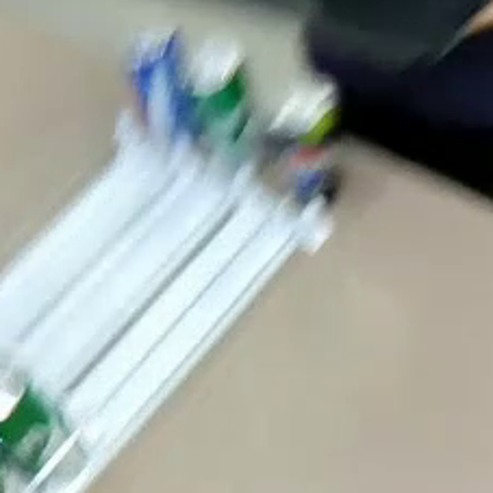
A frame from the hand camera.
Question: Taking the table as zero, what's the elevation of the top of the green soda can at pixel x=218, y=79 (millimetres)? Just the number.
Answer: 133

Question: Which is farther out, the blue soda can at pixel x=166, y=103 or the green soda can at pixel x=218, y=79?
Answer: blue soda can

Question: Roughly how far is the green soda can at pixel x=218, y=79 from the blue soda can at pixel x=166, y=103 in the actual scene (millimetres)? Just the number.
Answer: 111

